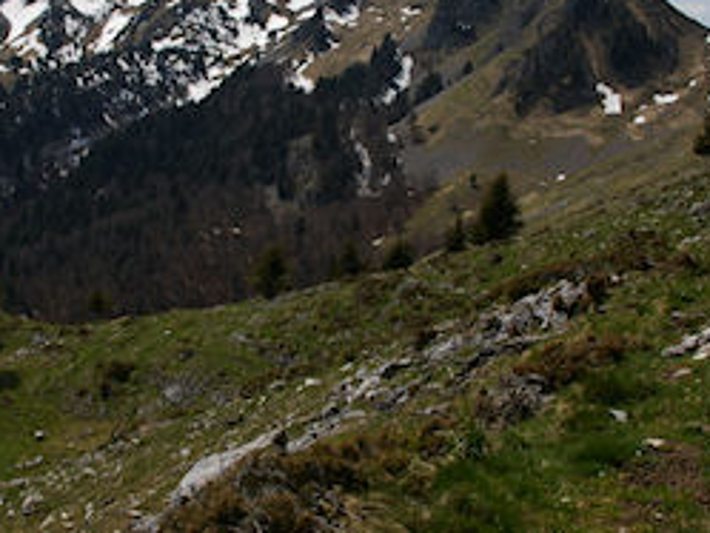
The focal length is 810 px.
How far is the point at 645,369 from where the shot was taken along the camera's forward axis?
732 inches

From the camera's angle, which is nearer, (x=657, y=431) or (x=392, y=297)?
(x=657, y=431)

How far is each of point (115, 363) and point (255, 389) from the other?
18605mm

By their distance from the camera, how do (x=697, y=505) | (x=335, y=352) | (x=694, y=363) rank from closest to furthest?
(x=697, y=505), (x=694, y=363), (x=335, y=352)

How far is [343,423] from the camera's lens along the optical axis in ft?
82.0

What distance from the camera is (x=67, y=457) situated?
44648mm

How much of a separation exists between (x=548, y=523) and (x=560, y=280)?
717 inches

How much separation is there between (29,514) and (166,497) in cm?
917

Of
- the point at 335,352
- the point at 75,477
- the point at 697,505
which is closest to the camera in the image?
the point at 697,505

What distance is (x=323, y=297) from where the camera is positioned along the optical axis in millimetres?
60330

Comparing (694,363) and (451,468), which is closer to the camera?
(451,468)

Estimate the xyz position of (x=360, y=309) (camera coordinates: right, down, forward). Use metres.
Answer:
(0.17, 2.83, 56.26)

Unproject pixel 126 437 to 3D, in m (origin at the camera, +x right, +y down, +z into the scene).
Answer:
(-11.98, 8.81, 41.95)

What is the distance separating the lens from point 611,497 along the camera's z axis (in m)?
13.3

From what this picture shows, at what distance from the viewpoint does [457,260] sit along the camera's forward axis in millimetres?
59282

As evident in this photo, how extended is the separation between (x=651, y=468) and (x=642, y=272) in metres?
14.0

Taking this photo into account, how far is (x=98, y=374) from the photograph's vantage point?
5862cm

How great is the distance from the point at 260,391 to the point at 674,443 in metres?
28.9

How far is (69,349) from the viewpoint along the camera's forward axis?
6390 centimetres

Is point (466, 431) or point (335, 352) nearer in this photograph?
point (466, 431)

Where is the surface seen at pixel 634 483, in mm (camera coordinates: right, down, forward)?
(4399, 3415, 13820)

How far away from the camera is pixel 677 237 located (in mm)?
38425

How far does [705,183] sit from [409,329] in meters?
27.1
